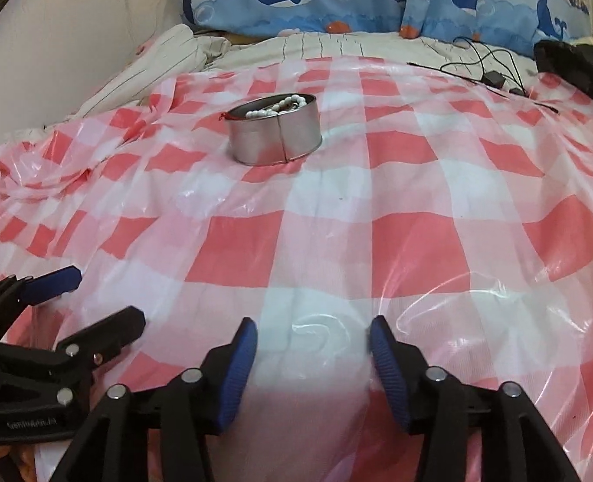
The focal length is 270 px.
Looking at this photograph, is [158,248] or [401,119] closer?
[158,248]

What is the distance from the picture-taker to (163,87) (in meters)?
0.432

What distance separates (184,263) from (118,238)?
0.267ft

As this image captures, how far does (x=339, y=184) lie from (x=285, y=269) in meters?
0.078

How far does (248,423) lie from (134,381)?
2.56 inches

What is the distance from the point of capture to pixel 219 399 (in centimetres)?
6.8

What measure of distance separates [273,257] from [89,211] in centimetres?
22.2

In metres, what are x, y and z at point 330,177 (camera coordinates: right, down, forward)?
(0.025, -0.048, 0.194)

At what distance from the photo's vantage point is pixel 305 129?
24.0cm

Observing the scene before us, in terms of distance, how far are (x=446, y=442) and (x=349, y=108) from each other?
1.142ft

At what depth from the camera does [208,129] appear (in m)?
0.304

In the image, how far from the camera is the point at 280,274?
0.144 meters

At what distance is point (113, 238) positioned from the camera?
0.616 feet

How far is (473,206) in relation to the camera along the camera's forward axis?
5.93 inches

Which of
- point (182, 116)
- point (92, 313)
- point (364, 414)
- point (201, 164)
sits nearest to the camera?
point (364, 414)

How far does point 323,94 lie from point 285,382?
0.368 meters

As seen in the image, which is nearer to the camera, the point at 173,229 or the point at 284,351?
the point at 284,351

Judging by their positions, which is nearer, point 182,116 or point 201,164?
point 201,164

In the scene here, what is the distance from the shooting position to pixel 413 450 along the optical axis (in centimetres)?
6.9

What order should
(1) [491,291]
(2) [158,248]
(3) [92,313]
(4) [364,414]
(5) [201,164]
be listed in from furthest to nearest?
(5) [201,164]
(2) [158,248]
(3) [92,313]
(1) [491,291]
(4) [364,414]

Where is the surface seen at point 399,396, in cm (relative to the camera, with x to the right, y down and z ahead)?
(3.2, 4.9, 7.0)

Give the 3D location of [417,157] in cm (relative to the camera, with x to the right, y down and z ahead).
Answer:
(9.5, -6.8, 18.9)

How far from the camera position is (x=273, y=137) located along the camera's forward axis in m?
0.233
